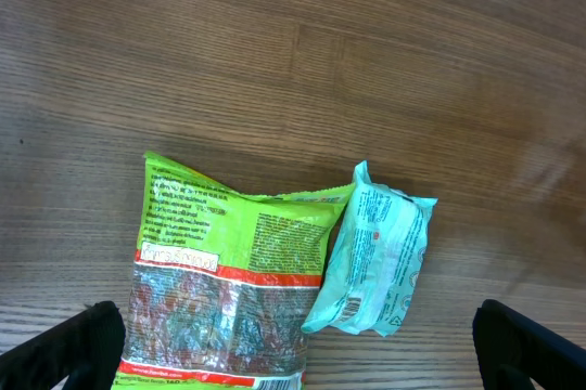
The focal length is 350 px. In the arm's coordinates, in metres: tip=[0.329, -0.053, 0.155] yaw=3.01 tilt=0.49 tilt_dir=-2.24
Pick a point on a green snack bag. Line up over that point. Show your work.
Green snack bag: at (230, 249)
Where the gripper would land: (242, 239)
Offset right in the picture: about -0.007 m
Offset up in the picture: about -0.006 m
Picture right, in the arm's axes = (cos(yaw), sin(yaw)) = (cos(3.01), sin(3.01)) = (-0.991, 0.131)
Picture up, in the arm's axes = (-sin(yaw), cos(yaw)) = (-0.131, -0.991)
Move = offset right * picture right + offset up * picture up = -0.007 * (-0.991, 0.131) + (-0.006) * (-0.131, -0.991) = (0.008, 0.005) m
Target = tip + move = (0.329, -0.053) + (0.008, 0.005) = (0.337, -0.048) m
Length of the move = sqrt(0.008^2 + 0.005^2) = 0.009 m
Lined up before the move (within 0.02 m)? 0.009 < 0.02, so yes
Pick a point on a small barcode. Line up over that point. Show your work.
Small barcode: at (354, 302)
Where the gripper would land: (242, 239)
Offset right in the picture: about 0.077 m
Offset up in the picture: about -0.045 m
Picture right, in the arm's axes = (cos(yaw), sin(yaw)) = (cos(3.01), sin(3.01)) = (-0.991, 0.131)
Picture up, in the arm's axes = (-sin(yaw), cos(yaw)) = (-0.131, -0.991)
Move = offset right * picture right + offset up * picture up = 0.077 * (-0.991, 0.131) + (-0.045) * (-0.131, -0.991) = (-0.070, 0.055) m
Target = tip + move = (0.329, -0.053) + (-0.070, 0.055) = (0.259, 0.002) m
Length of the move = sqrt((-0.070)^2 + 0.055^2) = 0.089 m
Lined up before the move (within 0.02 m)? 0.089 >= 0.02, so no
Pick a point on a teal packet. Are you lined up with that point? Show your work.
Teal packet: at (376, 263)
Where the gripper would land: (242, 239)
Offset right in the picture: about 0.093 m
Offset up in the picture: about -0.019 m
Picture right, in the arm's axes = (cos(yaw), sin(yaw)) = (cos(3.01), sin(3.01)) = (-0.991, 0.131)
Picture up, in the arm's axes = (-sin(yaw), cos(yaw)) = (-0.131, -0.991)
Move = offset right * picture right + offset up * picture up = 0.093 * (-0.991, 0.131) + (-0.019) * (-0.131, -0.991) = (-0.090, 0.031) m
Target = tip + move = (0.329, -0.053) + (-0.090, 0.031) = (0.239, -0.022) m
Length of the move = sqrt((-0.090)^2 + 0.031^2) = 0.095 m
Lined up (within 0.02 m)? 0.095 >= 0.02, so no
